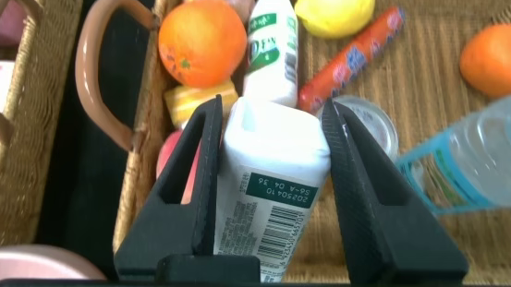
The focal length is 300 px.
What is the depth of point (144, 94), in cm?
23.8
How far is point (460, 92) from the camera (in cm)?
32.4
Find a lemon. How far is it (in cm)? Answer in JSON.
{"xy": [334, 3], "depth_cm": 29.1}
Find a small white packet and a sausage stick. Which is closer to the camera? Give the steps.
Small white packet: at (270, 176), depth ≈ 10.9 cm
Sausage stick: at (353, 59), depth ≈ 29.9 cm
Compare the depths: 10.9 < 29.9
Answer: small white packet
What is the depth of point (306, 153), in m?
0.11
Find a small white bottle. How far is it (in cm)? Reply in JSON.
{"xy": [271, 42], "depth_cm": 27.8}
